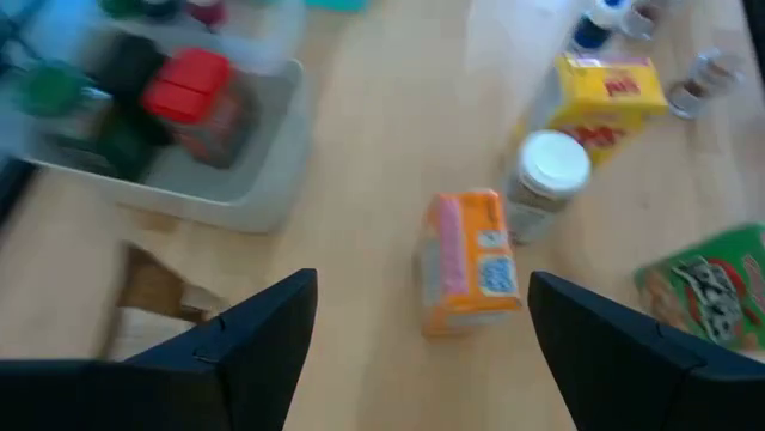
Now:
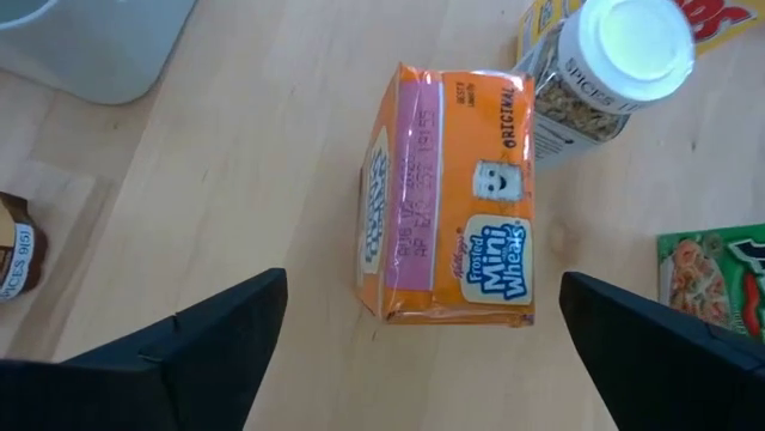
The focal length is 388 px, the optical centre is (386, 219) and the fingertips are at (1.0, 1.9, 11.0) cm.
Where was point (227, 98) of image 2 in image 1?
[327, 221]
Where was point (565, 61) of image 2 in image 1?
[522, 175]
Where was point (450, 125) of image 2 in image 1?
[463, 217]
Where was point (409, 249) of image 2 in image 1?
[453, 275]
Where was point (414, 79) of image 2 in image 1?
[444, 200]
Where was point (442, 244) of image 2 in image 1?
[468, 271]
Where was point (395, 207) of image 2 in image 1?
[443, 258]
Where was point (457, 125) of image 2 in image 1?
[466, 216]
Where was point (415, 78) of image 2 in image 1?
[444, 199]
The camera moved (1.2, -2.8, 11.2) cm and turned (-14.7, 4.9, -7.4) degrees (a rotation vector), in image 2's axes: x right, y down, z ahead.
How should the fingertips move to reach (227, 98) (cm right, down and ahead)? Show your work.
Match in image 1: (327, 221)
Lens distortion: small
Corrected for the turn = (327, 221) rotated by (14.7, -4.9, 7.4) degrees = (297, 108)
Parallax in x = 297 − 227 = 70 px
Pixels from centre = 297 − 386 = -89 px
Depth = (focal length × move right − pixels from centre × move ahead) / parallax = (388 × 1.2 − (-89) × 11.2) / 70 = (465.6 − (-996.8)) / 70 = 1462.4 / 70 = 20.9 cm
Right of the camera = (x − centre x) × depth / focal length = (227 − 386) × 20.9 / 388 = -8.6 cm
Down from the camera = (y − centre y) × depth / focal length = (98 − 219) × 20.9 / 388 = -6.5 cm
From the fingertips = (right, down, depth) − fingertips = (-8.6, -6.5, 20.9) − (1.0, 1.9, 11.0) = (-9.6, -8.4, 9.9) cm
Would closing now pinch that exact spot? no
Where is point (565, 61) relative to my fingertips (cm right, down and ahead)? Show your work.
Match in image 1: (522, 175)
Lens distortion: small
Corrected for the turn = (522, 175) rotated by (14.7, -4.9, 7.4) degrees = (504, 89)
Parallax in x = 504 − 565 = -61 px
Pixels from centre = 504 − 386 = 118 px
Depth = (focal length × move right − pixels from centre × move ahead) / parallax = (388 × 1.2 − 118 × 11.2) / (-61) = (465.6 − 1321.6) / (-61) = -856 / (-61) = 14.0 cm
Right of the camera = (x − centre x) × depth / focal length = (565 − 386) × 14.0 / 388 = 6.5 cm
Down from the camera = (y − centre y) × depth / focal length = (61 − 219) × 14.0 / 388 = -5.7 cm
From the fingertips = (right, down, depth) − fingertips = (6.5, -5.7, 14.0) − (1.0, 1.9, 11.0) = (5.5, -7.6, 3.0) cm
Would closing now pinch that exact spot? no
